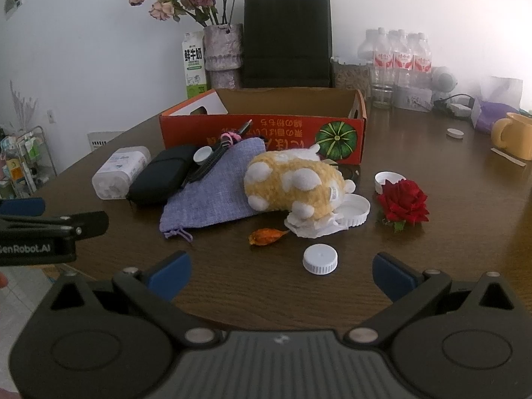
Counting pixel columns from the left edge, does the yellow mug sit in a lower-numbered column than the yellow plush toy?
No
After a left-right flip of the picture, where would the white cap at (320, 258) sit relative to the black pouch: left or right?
Left
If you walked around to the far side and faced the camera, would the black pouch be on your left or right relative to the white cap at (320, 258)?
Right
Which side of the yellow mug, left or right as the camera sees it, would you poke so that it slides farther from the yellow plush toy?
Left
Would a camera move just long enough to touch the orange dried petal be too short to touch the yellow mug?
Yes
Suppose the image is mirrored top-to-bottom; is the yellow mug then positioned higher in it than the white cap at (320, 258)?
No
